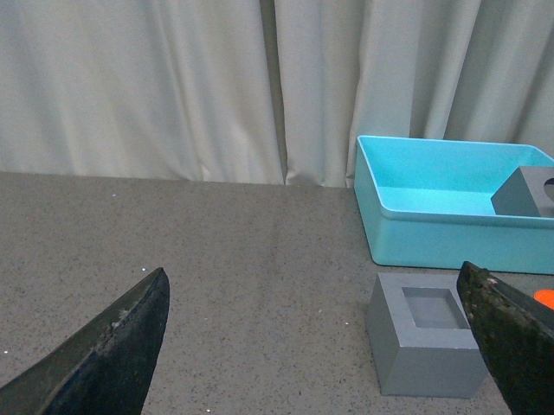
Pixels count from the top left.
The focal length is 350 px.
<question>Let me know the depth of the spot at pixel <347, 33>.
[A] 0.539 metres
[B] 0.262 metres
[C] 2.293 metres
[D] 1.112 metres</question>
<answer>[A]</answer>
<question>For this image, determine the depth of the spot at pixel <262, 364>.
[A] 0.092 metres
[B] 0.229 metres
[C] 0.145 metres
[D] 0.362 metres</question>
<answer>[D]</answer>
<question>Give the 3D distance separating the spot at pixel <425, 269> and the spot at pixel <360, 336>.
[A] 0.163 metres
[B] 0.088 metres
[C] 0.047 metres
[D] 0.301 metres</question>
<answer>[A]</answer>
